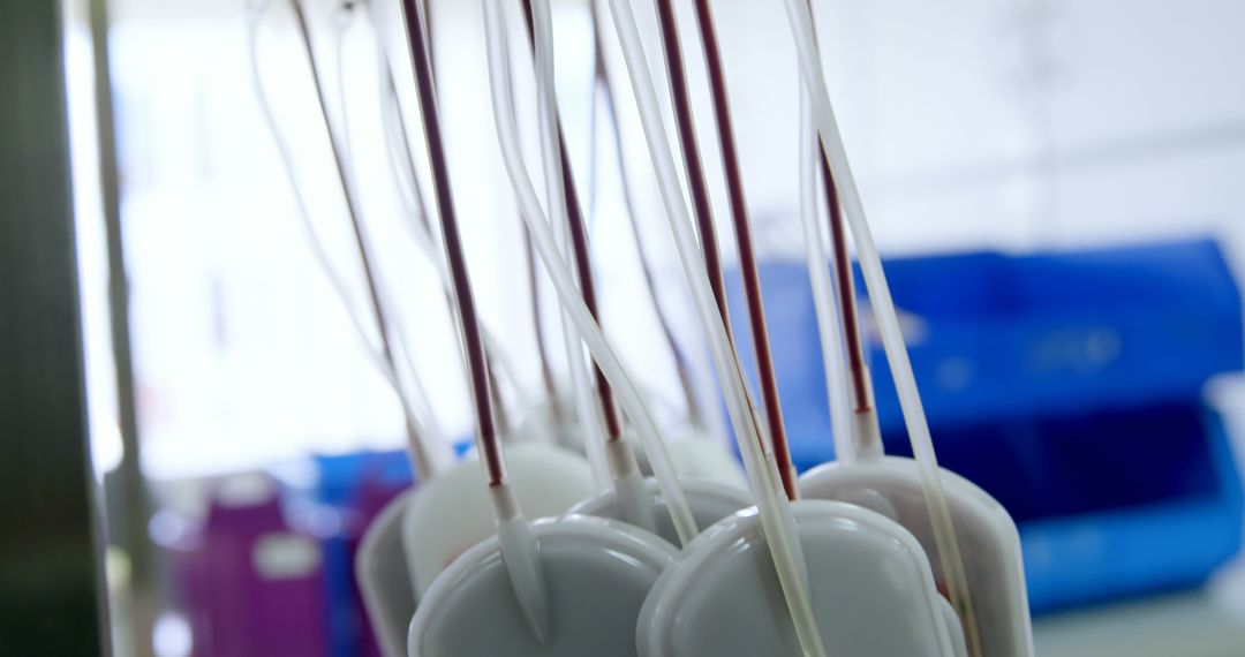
Question: Looking at the plastic tubing seen at (822, 286), how wide is it?
Answer: It's about 0.2 inches across.

